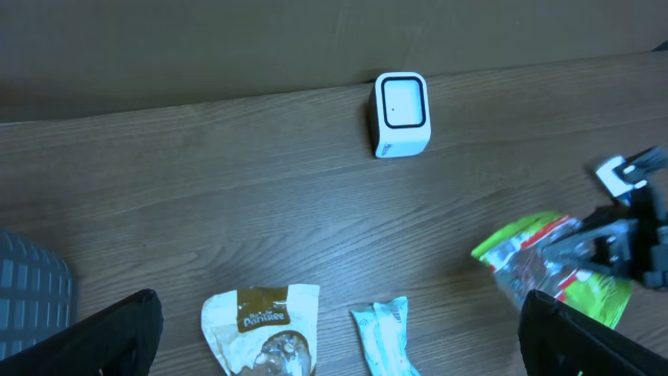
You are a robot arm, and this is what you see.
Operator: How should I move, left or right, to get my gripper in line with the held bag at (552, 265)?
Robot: right
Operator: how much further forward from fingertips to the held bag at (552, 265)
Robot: 0.233 m
